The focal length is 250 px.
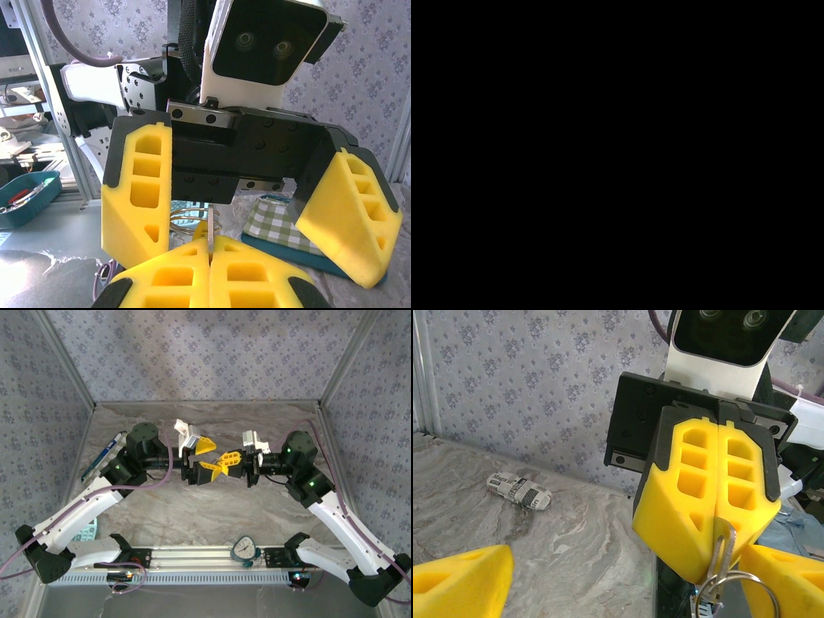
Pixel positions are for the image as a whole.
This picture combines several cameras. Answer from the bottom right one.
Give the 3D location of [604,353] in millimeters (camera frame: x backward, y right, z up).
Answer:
(-616, -42, 273)

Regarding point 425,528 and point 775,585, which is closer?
point 775,585

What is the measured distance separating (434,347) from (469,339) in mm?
110

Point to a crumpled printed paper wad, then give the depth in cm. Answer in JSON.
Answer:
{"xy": [519, 491], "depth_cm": 59.2}

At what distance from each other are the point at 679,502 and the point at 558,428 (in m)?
0.69

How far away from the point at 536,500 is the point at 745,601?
523 millimetres

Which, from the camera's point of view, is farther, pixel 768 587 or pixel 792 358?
pixel 792 358

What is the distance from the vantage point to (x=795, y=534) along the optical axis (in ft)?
2.59

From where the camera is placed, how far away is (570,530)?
58.1cm

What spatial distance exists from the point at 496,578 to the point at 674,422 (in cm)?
8.9

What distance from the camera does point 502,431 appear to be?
76.7 cm

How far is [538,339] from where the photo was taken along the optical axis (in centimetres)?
61.8

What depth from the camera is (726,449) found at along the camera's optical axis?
10.4cm

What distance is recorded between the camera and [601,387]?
66.0cm

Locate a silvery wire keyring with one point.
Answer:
(737, 592)

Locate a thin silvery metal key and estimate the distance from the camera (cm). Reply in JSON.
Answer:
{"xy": [722, 544], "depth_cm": 7.6}

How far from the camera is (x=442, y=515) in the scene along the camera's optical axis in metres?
0.52

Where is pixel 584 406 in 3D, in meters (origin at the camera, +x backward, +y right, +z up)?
(-0.692, -0.103, 0.161)

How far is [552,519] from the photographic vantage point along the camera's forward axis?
1.941 feet

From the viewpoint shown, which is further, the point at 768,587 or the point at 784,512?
the point at 784,512
